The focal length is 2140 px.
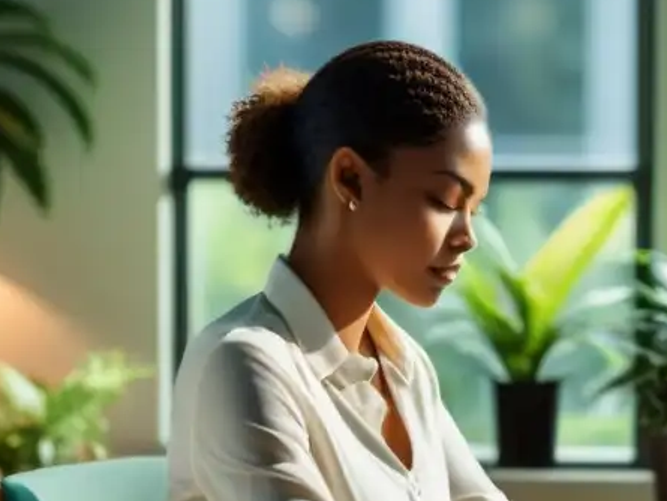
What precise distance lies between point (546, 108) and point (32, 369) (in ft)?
4.54

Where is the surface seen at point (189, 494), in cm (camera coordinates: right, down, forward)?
(-16, 27, 235)

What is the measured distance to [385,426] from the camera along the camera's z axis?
8.16 feet

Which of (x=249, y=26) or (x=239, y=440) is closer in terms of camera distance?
(x=239, y=440)

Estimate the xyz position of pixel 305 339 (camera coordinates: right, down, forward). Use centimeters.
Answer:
(-3, 10, 234)

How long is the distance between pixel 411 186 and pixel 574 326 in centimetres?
270

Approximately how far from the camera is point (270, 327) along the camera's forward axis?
231 centimetres

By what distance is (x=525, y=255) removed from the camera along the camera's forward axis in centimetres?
517

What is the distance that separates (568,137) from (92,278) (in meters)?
1.20

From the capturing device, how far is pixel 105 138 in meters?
5.08

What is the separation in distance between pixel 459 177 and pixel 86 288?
2859mm

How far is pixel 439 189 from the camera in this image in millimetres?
2308

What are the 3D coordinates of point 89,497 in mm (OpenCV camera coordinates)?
(-273, 276, 2405)

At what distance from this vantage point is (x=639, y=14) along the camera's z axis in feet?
16.8

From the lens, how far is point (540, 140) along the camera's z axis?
17.0ft

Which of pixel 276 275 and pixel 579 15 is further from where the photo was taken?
pixel 579 15

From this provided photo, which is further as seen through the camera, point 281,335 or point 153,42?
point 153,42

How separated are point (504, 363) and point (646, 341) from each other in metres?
0.85

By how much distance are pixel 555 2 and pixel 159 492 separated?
2855 mm

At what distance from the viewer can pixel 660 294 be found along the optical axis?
13.3 feet

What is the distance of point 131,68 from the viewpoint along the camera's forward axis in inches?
200
